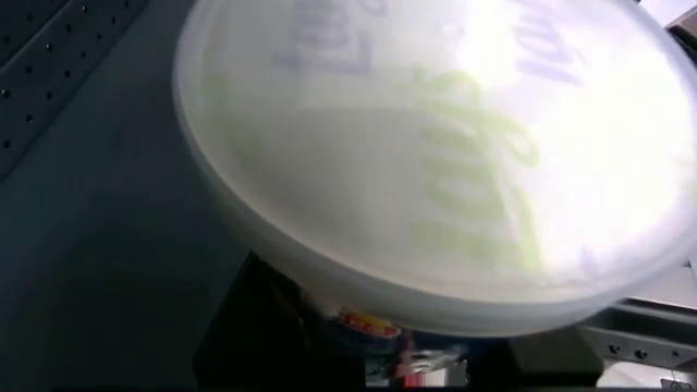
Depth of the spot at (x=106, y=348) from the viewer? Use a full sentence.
In this image, the depth of the spot at (x=106, y=348) is roughly 20.5 cm.
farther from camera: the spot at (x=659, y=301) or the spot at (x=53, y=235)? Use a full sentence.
Measured from the camera, the farther of the spot at (x=659, y=301) and the spot at (x=53, y=235) is the spot at (x=659, y=301).
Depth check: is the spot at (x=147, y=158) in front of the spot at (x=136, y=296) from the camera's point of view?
nope
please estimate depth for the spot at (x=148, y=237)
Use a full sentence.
By my estimate, the spot at (x=148, y=237) is 24.1 cm from the camera.
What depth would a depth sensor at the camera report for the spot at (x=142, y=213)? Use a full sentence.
By my estimate, the spot at (x=142, y=213) is 24.8 cm from the camera.
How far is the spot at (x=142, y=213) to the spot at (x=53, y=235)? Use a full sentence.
The Euclidean distance from the spot at (x=142, y=213) to the spot at (x=53, y=235) measures 5.5 cm.
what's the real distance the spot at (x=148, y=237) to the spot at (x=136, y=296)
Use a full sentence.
A straight line from the spot at (x=148, y=237) to the spot at (x=136, y=296) would be 4.0 cm long.
